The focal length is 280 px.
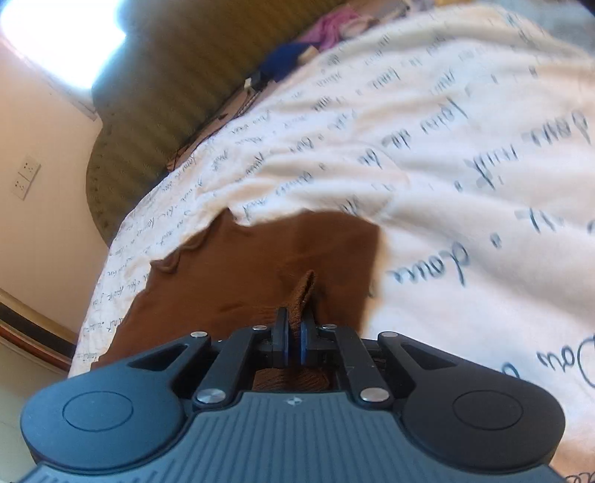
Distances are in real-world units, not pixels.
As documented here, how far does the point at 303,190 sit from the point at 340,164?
0.041 meters

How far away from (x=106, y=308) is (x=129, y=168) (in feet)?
2.268

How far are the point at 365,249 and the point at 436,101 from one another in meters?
0.140

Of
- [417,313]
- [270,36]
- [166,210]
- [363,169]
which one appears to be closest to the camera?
[417,313]

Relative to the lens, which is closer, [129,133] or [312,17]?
[129,133]

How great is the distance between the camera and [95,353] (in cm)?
39.8

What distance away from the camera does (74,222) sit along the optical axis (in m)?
0.857

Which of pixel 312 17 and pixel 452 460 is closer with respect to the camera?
pixel 452 460

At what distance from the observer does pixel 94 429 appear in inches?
1.42

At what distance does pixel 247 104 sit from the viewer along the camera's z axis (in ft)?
2.485

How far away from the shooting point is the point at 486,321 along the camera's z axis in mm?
98

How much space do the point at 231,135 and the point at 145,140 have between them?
740mm

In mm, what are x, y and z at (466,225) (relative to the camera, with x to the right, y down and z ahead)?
(86, -13, 121)

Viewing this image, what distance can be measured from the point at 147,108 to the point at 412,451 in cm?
117.8

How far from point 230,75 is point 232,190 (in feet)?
3.152

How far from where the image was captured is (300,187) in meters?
0.247

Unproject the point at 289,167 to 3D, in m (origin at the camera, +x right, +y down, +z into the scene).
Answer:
(-0.006, -0.083, 0.272)

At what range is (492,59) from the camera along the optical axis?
0.458ft

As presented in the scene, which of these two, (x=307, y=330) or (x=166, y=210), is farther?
(x=166, y=210)

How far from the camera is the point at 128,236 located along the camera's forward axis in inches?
22.33

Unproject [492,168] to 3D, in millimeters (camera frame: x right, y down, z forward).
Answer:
(109, -45, 121)

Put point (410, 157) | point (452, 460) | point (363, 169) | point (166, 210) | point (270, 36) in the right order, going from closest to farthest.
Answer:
1. point (452, 460)
2. point (410, 157)
3. point (363, 169)
4. point (166, 210)
5. point (270, 36)

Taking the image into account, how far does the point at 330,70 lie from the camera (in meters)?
0.339
